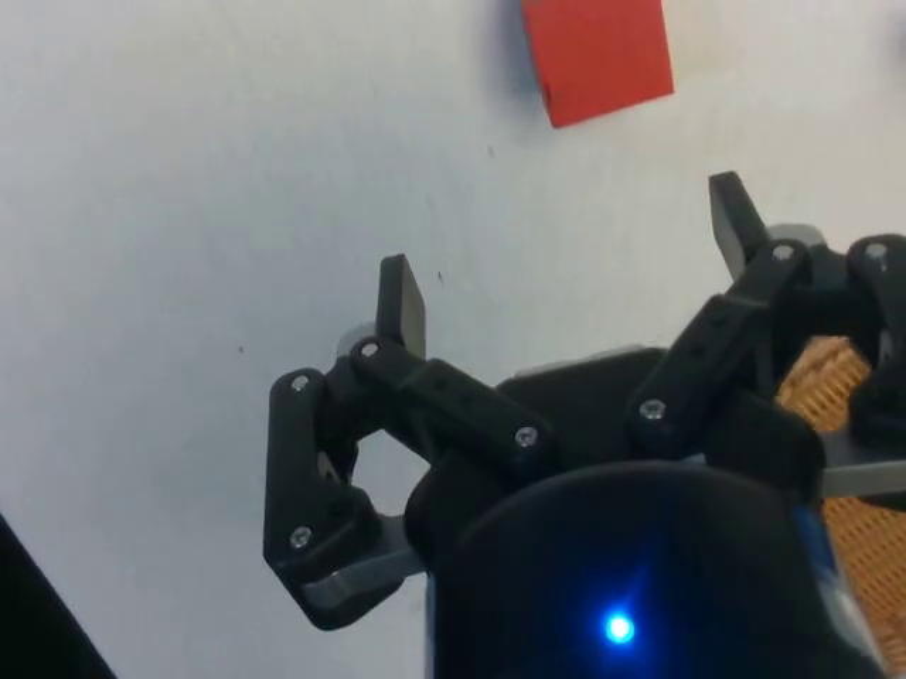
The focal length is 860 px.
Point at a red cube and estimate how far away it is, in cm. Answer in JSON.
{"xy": [599, 50], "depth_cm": 32.3}
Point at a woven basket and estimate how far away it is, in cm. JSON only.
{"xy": [869, 536], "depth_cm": 53.2}
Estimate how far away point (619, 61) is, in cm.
32.6
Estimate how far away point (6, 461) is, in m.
0.500
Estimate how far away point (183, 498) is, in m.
0.518
